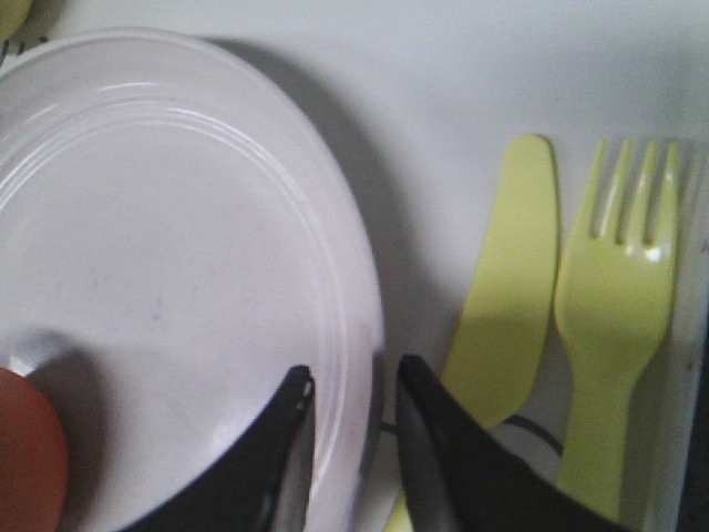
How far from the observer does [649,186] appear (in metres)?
0.132

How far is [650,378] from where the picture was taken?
0.127 metres

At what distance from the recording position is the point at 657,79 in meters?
0.138

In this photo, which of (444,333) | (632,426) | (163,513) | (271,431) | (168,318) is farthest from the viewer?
(168,318)

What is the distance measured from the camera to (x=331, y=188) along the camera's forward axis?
16.6 centimetres

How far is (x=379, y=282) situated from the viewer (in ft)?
0.514

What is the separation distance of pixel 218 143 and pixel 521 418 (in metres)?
0.125

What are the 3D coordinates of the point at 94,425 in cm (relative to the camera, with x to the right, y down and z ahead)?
(-8.5, 5.7, 18.3)

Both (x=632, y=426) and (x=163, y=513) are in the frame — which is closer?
(x=163, y=513)

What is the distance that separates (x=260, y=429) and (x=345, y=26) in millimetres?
130

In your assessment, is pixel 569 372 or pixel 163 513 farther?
pixel 569 372

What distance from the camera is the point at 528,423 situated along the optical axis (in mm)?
137

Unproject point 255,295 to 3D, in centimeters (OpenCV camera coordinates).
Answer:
(-3.0, 1.3, 17.0)

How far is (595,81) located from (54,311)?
7.44 inches

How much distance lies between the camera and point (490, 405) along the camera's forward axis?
139 millimetres

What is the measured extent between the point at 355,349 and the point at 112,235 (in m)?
0.098

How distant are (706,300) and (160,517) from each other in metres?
0.118

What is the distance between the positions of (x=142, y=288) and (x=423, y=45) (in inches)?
4.70

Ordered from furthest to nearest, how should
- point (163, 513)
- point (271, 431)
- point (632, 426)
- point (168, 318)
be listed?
1. point (168, 318)
2. point (632, 426)
3. point (271, 431)
4. point (163, 513)

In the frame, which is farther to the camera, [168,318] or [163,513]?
[168,318]

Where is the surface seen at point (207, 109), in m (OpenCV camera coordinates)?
(-0.049, -0.049, 0.185)

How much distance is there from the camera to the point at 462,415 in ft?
0.295

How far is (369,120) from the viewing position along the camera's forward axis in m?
0.165
